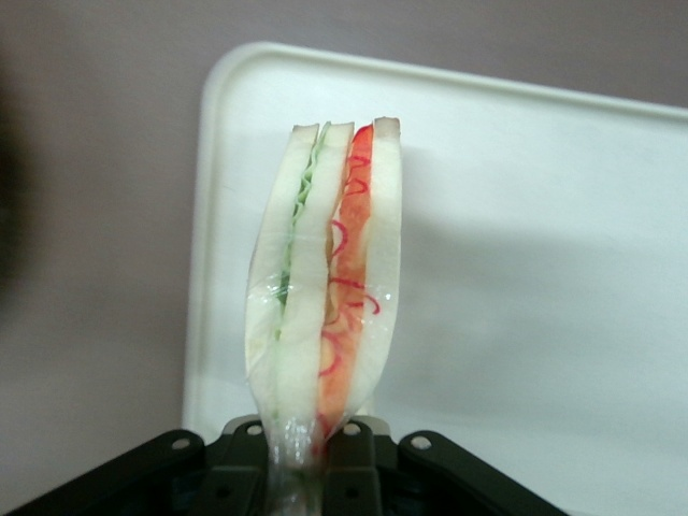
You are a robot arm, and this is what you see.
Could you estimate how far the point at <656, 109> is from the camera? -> 20.7 cm
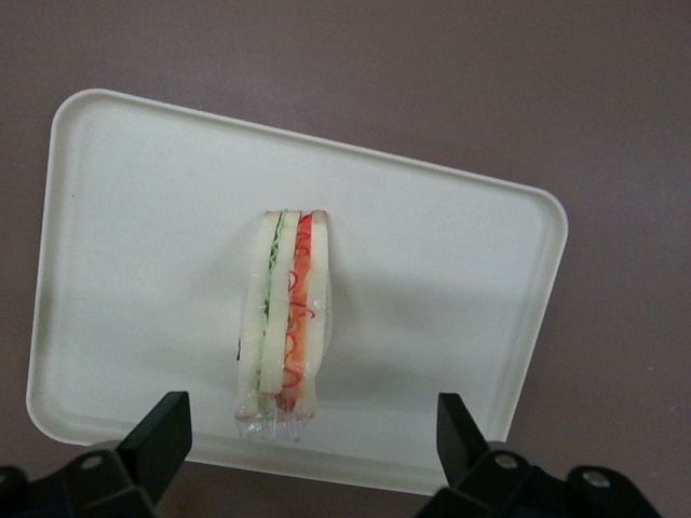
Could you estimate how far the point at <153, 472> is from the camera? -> 12.1 cm
